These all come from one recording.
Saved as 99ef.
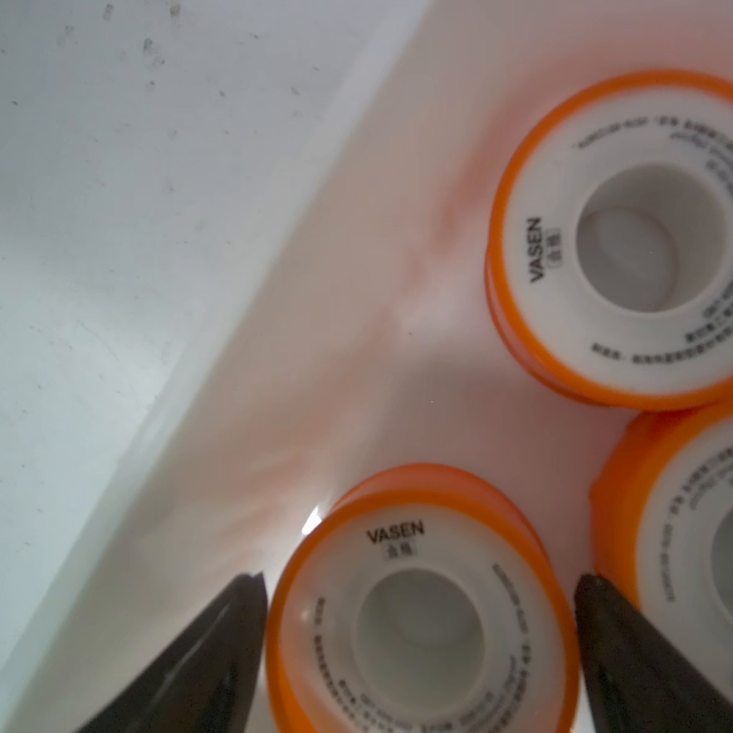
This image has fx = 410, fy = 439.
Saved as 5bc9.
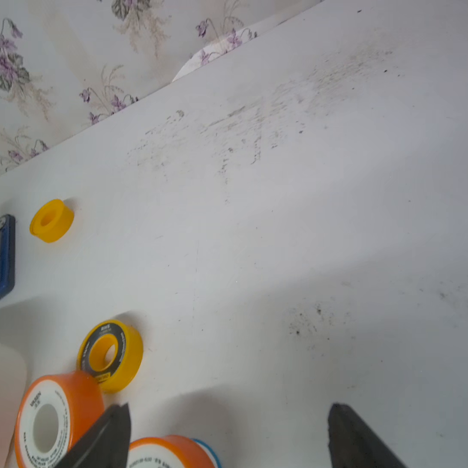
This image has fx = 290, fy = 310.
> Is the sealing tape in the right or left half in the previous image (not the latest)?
Right.
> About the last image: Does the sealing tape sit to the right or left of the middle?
Left.
